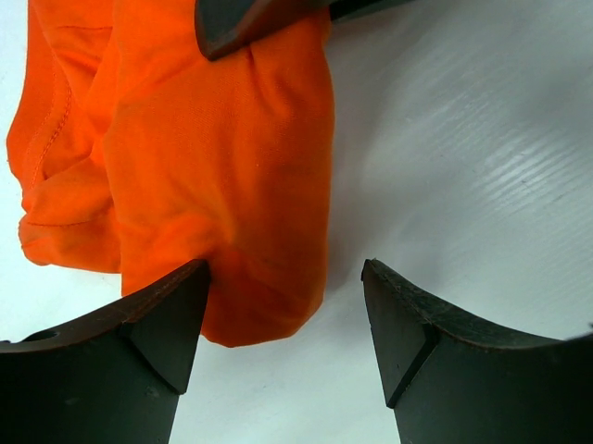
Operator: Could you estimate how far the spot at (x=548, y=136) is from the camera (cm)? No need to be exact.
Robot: 15
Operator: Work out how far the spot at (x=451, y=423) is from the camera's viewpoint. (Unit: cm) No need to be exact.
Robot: 7
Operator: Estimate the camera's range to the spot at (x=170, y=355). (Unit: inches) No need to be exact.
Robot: 4
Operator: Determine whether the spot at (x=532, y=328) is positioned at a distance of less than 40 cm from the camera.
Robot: yes
